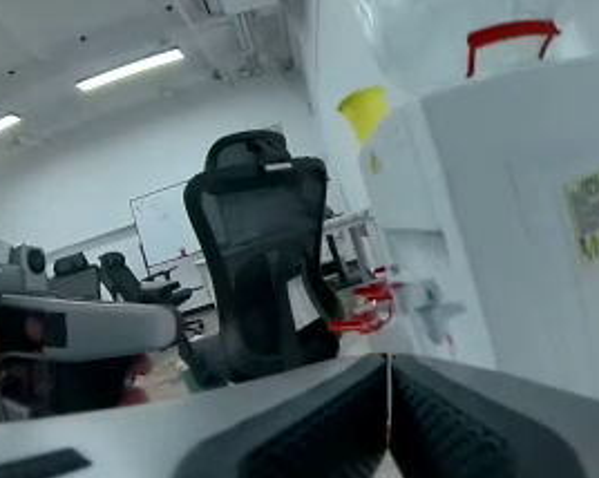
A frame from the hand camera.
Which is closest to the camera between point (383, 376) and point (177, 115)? It's point (383, 376).
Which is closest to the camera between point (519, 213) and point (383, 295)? It's point (519, 213).
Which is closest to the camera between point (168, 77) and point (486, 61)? It's point (486, 61).
